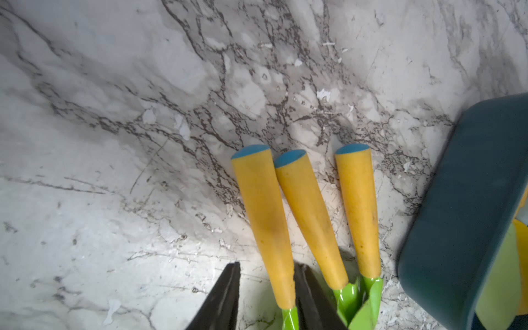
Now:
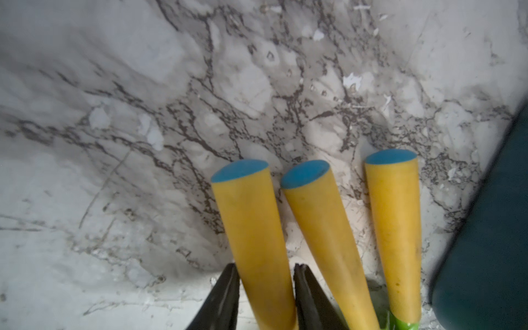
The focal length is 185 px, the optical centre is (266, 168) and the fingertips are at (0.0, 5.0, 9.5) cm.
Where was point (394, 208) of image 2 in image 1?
[355, 185]
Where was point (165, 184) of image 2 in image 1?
[190, 164]
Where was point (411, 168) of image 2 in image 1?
[365, 156]
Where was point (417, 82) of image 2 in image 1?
[373, 96]
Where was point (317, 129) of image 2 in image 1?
[298, 129]
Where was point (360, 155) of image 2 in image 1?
[332, 149]
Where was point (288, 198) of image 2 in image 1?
[277, 174]
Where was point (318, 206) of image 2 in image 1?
[298, 180]
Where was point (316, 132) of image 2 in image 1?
[298, 130]
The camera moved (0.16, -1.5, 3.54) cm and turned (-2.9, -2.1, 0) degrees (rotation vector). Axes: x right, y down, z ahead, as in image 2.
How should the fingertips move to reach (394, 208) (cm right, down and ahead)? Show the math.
Match in image 1: (355, 185)
Lens distortion: small
Corrected for the turn = (355, 185) rotated by (2.9, 2.1, 0) degrees = (363, 176)
Parallax in y = 176 - 208 = -32 px
Pixels from centre = 176 - 168 = 8 px
Depth = (focal length · move down - pixels from centre · move ahead) / parallax = (185 · (-1.5) - 8 · 3.54) / (-32) = (-277.5 - 28.32) / (-32) = -305.82 / (-32) = 9.6 cm
Right of the camera ≈ 6.6 cm
Down from the camera ≈ 1.9 cm
From the fingertips = (right, down, depth) - fingertips = (6.6, 1.9, 9.6) - (0.0, 5.0, 9.5) = (6.6, -3.1, 0.1) cm
If I closed now, would that point be between the fingertips? no
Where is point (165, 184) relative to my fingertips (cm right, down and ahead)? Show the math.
Match in image 1: (190, 164)
Lens distortion: small
Corrected for the turn = (190, 164) rotated by (2.9, 2.1, 0) degrees = (198, 155)
Parallax in x = 198 - 165 = 33 px
Pixels from centre = 198 - 266 = -68 px
Depth = (focal length · move right - pixels from centre · move ahead) / parallax = (185 · 0.16 - (-68) · 3.54) / 33 = (29.6 - (-240.72)) / 33 = 270.32 / 33 = 8.2 cm
Right of the camera = (x - centre x) · depth / focal length = (165 - 266) · 8.2 / 185 = -4.5 cm
Down from the camera = (y - centre y) · depth / focal length = (184 - 168) · 8.2 / 185 = 0.7 cm
From the fingertips = (right, down, depth) - fingertips = (-4.5, 0.7, 8.2) - (0.0, 5.0, 9.5) = (-4.5, -4.3, -1.3) cm
If I closed now, would that point be between the fingertips? no
